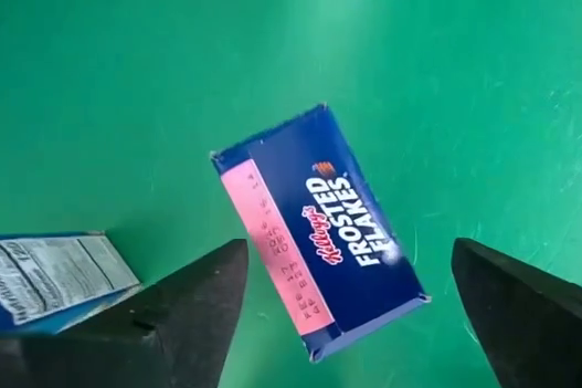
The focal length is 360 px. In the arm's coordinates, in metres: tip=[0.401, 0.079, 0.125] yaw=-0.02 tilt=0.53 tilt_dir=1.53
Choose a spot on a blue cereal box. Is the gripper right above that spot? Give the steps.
Blue cereal box: pixel (321, 232)
Where the gripper would land: (360, 260)
Error right in the picture: about -0.011 m
Error up in the picture: about 0.008 m
Picture right, in the arm's axes = (cos(yaw), sin(yaw)) = (cos(-0.02), sin(-0.02)) = (1.000, -0.020)
Picture up, in the arm's axes = (-sin(yaw), cos(yaw)) = (0.020, 1.000)
Move = error right * picture right + error up * picture up = -0.011 * (1.000, -0.020) + 0.008 * (0.020, 1.000) = (-0.011, 0.008) m
New position = tip + move = (0.401, 0.079) + (-0.011, 0.008) = (0.390, 0.087) m
Distance to move = sqrt((-0.011)^2 + 0.008^2) = 0.014 m
Lined up (within 0.02 m)? 0.014 < 0.02, so yes
